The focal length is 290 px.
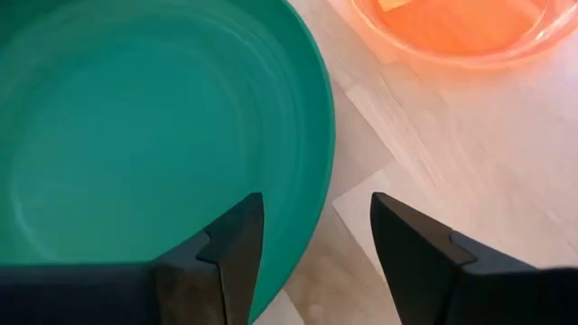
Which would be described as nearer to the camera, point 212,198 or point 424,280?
point 424,280

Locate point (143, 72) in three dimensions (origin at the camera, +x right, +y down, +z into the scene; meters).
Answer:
(-0.091, -0.057, 0.182)

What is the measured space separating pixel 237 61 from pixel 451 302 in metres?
0.159

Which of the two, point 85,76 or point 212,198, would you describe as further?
point 85,76

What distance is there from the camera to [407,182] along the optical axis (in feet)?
0.515

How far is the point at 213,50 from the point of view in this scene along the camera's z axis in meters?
0.178

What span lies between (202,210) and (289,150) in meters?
0.058

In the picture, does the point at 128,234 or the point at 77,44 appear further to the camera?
the point at 77,44

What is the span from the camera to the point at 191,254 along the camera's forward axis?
6.3 centimetres

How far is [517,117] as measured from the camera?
0.162 metres

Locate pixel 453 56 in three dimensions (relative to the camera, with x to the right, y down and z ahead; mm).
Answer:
(99, -64, 175)

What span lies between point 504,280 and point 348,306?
10.7cm

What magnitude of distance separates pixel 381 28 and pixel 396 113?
5.9 centimetres

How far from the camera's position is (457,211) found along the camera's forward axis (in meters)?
0.151

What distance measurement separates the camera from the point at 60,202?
16.8 centimetres

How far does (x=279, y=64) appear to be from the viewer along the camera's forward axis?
6.52 inches

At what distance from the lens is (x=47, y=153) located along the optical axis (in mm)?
175
